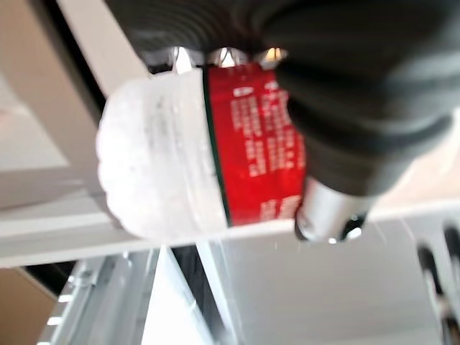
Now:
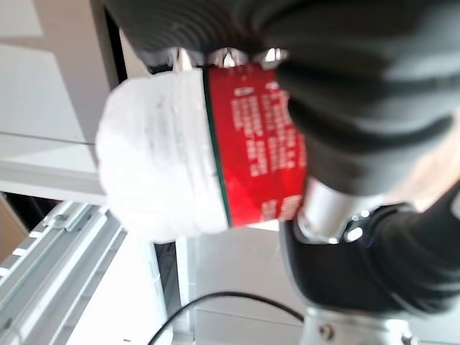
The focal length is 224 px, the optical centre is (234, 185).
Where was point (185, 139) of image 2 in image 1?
moved
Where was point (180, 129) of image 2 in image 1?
moved
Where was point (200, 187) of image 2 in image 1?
moved
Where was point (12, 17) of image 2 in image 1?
out of view
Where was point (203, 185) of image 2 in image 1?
moved
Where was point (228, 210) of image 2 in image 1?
moved
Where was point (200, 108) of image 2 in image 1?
moved
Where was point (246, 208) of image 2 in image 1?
moved
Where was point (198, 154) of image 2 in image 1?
moved
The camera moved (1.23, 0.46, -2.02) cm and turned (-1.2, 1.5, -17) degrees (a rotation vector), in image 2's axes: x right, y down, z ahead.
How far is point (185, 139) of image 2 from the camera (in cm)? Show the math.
In image 1: it moved, so can't triangulate
Depth ≈ 7.9 cm
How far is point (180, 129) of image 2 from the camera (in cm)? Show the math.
In image 1: it moved, so can't triangulate
Depth ≈ 7.9 cm
